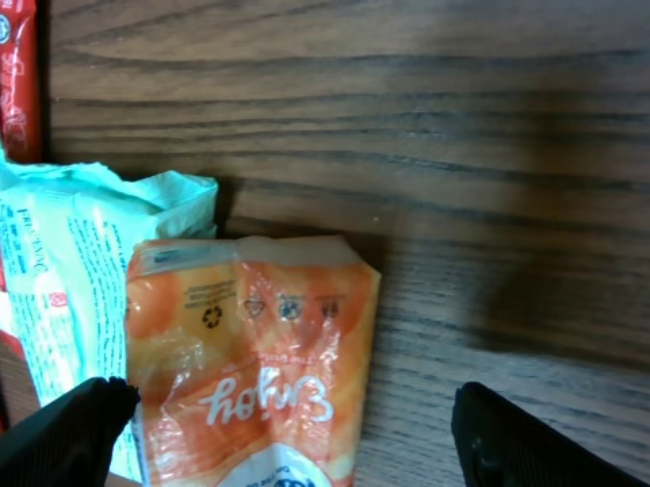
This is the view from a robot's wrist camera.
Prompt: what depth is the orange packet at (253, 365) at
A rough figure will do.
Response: 10 centimeters.

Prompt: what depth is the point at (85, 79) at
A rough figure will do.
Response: 13 centimeters.

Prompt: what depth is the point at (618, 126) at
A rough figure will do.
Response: 9 centimeters.

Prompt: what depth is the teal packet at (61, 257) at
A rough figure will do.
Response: 12 centimeters.

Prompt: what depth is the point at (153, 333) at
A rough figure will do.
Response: 9 centimeters.

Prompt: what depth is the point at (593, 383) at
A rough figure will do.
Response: 10 centimeters.

